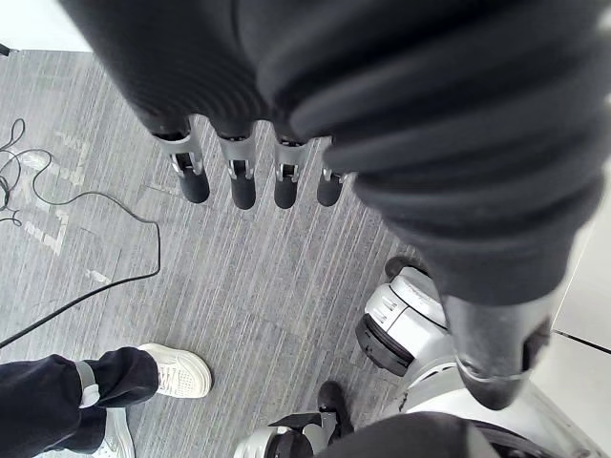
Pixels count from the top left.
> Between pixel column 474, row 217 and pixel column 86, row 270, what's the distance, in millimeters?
1203mm.
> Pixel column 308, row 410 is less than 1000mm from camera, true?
Yep.
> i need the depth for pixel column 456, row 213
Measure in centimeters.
6.4cm.
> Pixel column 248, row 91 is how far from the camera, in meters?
0.078m.
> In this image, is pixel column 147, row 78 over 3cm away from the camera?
Yep.
